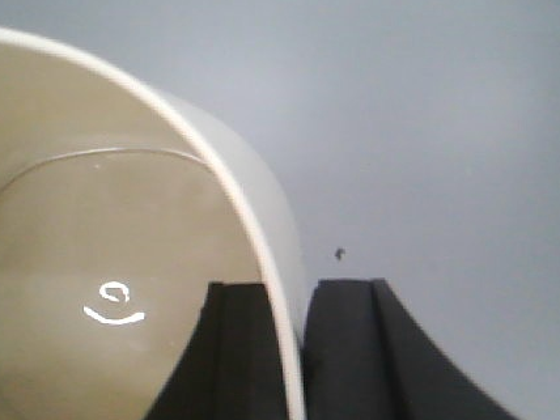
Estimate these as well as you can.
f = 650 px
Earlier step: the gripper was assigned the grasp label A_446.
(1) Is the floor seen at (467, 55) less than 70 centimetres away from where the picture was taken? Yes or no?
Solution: no
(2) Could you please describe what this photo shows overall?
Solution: A large, round, pale beige object with a light rim fills much of the left side, partly out of frame, with bright reflections on it. Dark gripper-like shapes rise from the bottom edge, and one appears to be seen through the beige object. The background is a plain grey surface with a small dark speck on it.
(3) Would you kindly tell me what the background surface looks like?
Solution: It is a plain, smooth, bluish-grey surface.
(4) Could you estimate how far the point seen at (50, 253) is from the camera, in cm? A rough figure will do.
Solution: 21 centimetres
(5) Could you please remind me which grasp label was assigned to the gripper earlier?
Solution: A_446
